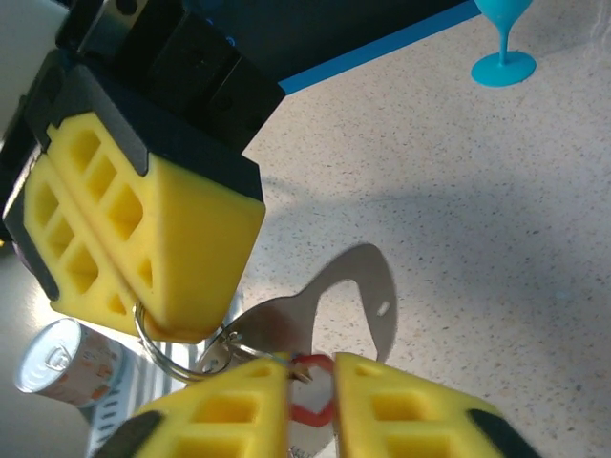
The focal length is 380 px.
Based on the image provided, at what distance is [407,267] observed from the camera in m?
0.363

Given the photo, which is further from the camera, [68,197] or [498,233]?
[498,233]

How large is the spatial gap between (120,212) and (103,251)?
0.034 ft

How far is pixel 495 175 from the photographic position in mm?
391

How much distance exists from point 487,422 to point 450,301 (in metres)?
0.288

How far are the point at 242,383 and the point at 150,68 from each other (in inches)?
4.04

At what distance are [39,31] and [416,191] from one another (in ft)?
1.193

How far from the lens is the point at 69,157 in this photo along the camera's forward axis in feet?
0.308

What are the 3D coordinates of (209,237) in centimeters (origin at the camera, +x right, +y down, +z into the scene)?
(-2.3, 0.1, 8.7)

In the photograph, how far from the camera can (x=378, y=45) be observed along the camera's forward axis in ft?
2.080

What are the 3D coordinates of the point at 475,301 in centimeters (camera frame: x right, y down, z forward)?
(14.6, 5.9, 32.2)

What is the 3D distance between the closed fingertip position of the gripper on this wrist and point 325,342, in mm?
262

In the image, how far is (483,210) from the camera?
372 millimetres

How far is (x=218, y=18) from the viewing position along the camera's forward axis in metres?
0.586

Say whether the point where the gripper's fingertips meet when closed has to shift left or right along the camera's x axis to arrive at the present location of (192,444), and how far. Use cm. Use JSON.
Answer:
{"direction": "left", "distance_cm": 2.0}

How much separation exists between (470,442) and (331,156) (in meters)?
0.459

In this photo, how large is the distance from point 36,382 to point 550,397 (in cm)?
43.8

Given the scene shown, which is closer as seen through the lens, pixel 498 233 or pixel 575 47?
pixel 498 233

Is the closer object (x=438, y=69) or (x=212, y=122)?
(x=212, y=122)

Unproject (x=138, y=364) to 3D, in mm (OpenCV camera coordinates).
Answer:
(-181, 142, 400)

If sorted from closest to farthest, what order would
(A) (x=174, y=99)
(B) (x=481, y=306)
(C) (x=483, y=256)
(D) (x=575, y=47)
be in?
(A) (x=174, y=99), (B) (x=481, y=306), (C) (x=483, y=256), (D) (x=575, y=47)

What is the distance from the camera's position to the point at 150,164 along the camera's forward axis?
0.265ft

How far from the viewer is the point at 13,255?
2.051 ft

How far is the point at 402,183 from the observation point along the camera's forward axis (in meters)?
0.427

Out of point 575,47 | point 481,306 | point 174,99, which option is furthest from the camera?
point 575,47

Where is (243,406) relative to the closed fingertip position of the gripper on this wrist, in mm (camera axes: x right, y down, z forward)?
(-14, -1, -20)

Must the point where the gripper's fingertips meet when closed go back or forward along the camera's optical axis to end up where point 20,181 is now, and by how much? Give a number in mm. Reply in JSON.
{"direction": "forward", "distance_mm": 25}
